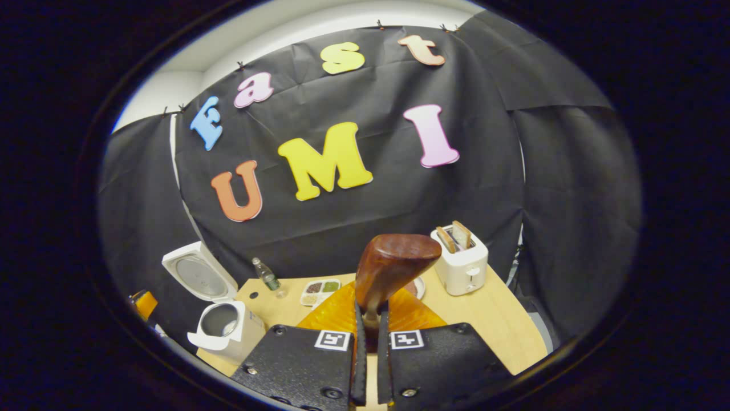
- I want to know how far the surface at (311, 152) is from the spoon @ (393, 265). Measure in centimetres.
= 77.9
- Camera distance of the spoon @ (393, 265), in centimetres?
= 7.0
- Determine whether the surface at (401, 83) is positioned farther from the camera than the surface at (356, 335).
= Yes.
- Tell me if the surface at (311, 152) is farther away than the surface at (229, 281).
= Yes.
